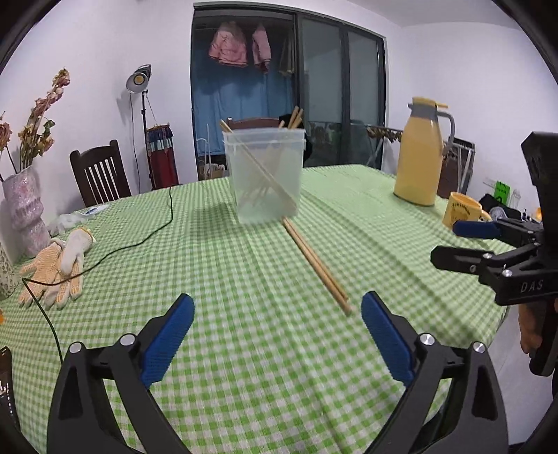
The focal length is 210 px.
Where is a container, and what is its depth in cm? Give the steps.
Position in the image: (264, 158)
Opposite edges: (229, 177), (301, 172)
Size in the image = √((301 − 229)² + (177 − 172)²) = 72 px
Actual size ≈ 13.6 cm
Distance from the camera = focal length × actual size ÷ size in the image = 210 × 13.6 ÷ 72 = 39.7 cm
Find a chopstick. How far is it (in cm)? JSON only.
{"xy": [336, 290], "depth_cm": 25.2}
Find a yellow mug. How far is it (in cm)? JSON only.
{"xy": [460, 207], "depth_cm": 34.8}
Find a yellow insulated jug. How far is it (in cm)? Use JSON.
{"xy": [421, 152], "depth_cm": 45.0}
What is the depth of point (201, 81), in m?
2.381
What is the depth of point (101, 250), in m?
0.334
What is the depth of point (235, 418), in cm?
12.4
